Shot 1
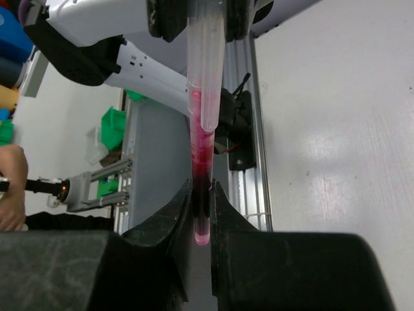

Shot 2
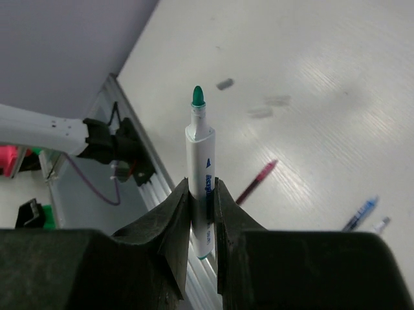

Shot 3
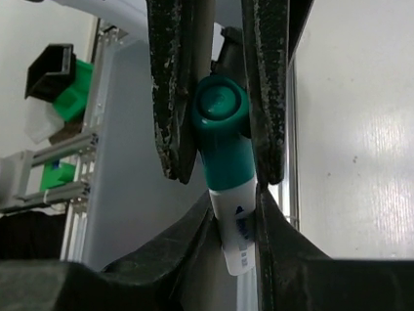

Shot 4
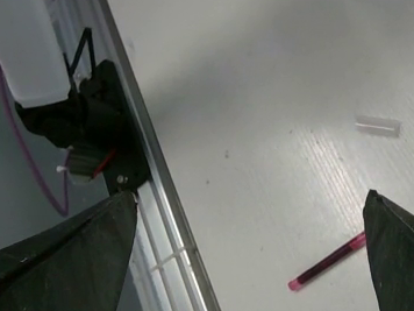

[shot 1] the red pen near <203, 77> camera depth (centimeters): 8.8
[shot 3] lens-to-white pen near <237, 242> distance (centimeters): 12.6
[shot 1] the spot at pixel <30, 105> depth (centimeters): 203.0
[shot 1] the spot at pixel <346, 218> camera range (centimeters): 42.8
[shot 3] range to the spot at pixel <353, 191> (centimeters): 47.6
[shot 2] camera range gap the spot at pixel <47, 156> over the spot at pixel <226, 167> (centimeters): 60.9
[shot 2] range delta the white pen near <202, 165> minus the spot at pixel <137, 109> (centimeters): -57.8
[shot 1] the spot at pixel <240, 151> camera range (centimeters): 59.5
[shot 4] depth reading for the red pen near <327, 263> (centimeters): 42.2
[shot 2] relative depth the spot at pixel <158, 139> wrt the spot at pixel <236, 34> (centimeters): 12.1
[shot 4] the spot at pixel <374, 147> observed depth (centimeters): 41.5
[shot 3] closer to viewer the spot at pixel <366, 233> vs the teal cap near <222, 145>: teal cap near <222, 145>
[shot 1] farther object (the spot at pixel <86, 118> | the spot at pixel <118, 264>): spot at pixel <86, 118>
